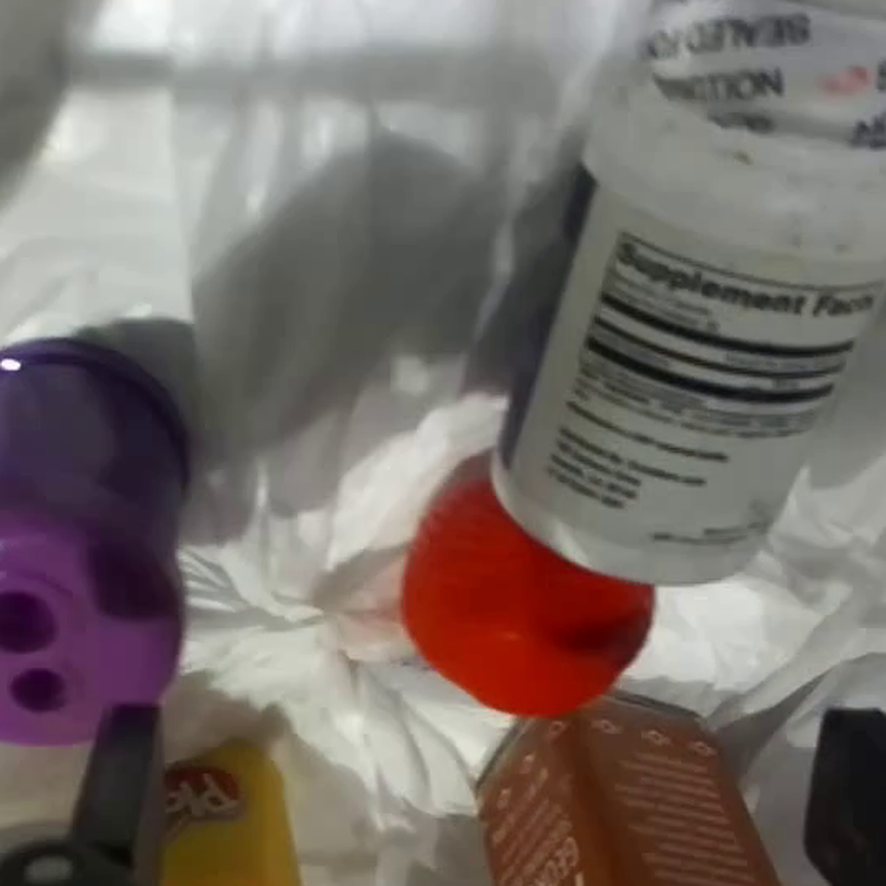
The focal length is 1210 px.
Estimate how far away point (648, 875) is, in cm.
22.6
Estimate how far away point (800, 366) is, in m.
0.166
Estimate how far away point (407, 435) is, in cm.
22.1
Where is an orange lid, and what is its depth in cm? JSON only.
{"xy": [526, 627], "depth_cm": 20.6}
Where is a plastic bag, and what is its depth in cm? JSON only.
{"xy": [232, 172], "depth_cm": 19.0}
